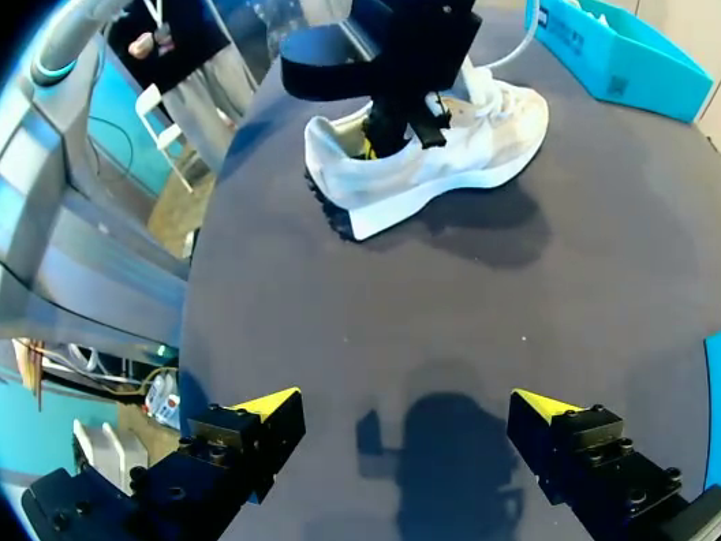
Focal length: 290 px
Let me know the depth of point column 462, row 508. about 6.7 in
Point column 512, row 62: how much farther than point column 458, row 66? about 8.8 in
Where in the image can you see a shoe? column 484, row 159
